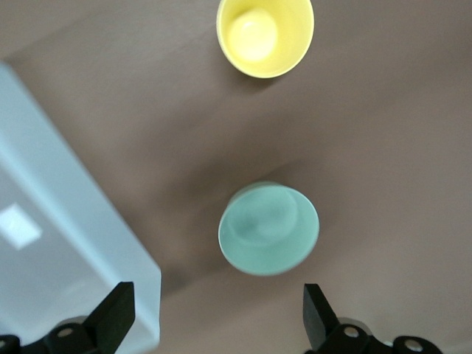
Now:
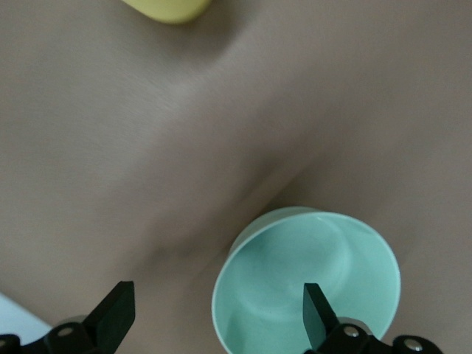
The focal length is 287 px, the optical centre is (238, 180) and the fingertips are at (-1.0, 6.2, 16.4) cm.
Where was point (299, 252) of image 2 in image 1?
[269, 209]
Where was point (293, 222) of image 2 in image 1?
[268, 190]
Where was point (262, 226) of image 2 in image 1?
[250, 190]
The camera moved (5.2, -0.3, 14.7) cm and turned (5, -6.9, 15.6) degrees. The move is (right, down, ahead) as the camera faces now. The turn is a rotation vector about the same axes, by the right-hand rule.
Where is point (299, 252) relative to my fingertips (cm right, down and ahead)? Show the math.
Same point in image 1: (269, 209)
Lens distortion: small
Corrected for the turn = (269, 209) rotated by (-5, 6.9, -15.6) degrees = (315, 221)
Disparity in y = 221 - 252 = -31 px
Pixels from centre = 221 - 180 = 41 px
Depth = (focal length × move down - pixels from centre × move ahead) / disparity = (287 × (-0.3) - 41 × 14.7) / (-31) = (-86.1 - 602.7) / (-31) = -688.8 / (-31) = 22.2 cm
Right of the camera = (x - centre x) × depth / focal length = (299 - 238) × 22.2 / 287 = 4.7 cm
Down from the camera = (y - centre y) × depth / focal length = (252 - 180) × 22.2 / 287 = 5.6 cm
Offset = (right, down, depth) - fingertips = (4.7, 5.6, 22.2) - (-1.0, 6.2, 16.4) = (5.7, -0.6, 5.8) cm
Between the fingers? no
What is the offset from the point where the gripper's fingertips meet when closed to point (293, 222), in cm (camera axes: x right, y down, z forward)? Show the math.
Same point in image 1: (268, 190)
Lens distortion: small
Corrected for the turn = (268, 190) rotated by (-5, 6.9, -15.6) degrees = (309, 202)
Disparity in y = 202 - 222 = -20 px
Pixels from centre = 202 - 180 = 22 px
Depth = (focal length × move down - pixels from centre × move ahead) / disparity = (287 × (-0.3) - 22 × 14.7) / (-20) = (-86.1 - 323.4) / (-20) = -409.5 / (-20) = 20.5 cm
Right of the camera = (x - centre x) × depth / focal length = (293 - 238) × 20.5 / 287 = 3.9 cm
Down from the camera = (y - centre y) × depth / focal length = (222 - 180) × 20.5 / 287 = 3.0 cm
Offset = (right, down, depth) - fingertips = (3.9, 3.0, 20.5) - (-1.0, 6.2, 16.4) = (4.9, -3.2, 4.1) cm
Between the fingers? no
